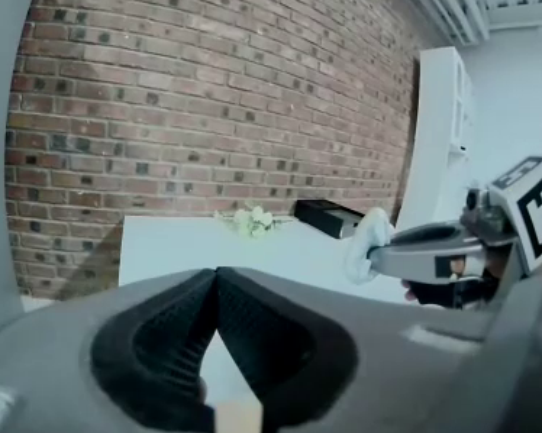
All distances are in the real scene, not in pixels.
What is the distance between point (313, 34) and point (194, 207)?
36.27 inches

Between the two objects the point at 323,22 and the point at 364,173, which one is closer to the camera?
the point at 323,22

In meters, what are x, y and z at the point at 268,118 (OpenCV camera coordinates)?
(0.003, -0.384, 0.811)

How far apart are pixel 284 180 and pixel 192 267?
595 millimetres

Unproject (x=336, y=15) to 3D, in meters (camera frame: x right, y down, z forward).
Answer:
(0.393, -0.957, 0.819)

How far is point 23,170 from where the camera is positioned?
0.399 metres

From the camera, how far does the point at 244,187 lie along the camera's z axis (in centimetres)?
86.4

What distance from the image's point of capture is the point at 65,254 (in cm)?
57.2

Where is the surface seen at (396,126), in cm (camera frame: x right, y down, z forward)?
(87.8, -56.1, 137.7)

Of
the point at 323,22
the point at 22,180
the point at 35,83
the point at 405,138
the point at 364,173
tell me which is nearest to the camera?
the point at 35,83

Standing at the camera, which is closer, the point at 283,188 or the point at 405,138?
the point at 283,188

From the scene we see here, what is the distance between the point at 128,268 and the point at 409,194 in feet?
5.797

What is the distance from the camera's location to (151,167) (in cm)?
63.4

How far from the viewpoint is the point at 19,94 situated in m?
0.306

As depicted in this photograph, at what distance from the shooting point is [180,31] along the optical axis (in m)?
0.504

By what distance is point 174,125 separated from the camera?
0.623m

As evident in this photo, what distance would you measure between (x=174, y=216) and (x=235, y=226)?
225mm

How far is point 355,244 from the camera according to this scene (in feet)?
0.751

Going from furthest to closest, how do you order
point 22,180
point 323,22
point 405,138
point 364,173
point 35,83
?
point 405,138 → point 364,173 → point 323,22 → point 22,180 → point 35,83

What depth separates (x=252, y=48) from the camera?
0.665 m

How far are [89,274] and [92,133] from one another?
521mm

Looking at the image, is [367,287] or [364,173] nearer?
[367,287]

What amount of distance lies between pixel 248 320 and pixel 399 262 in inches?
6.70
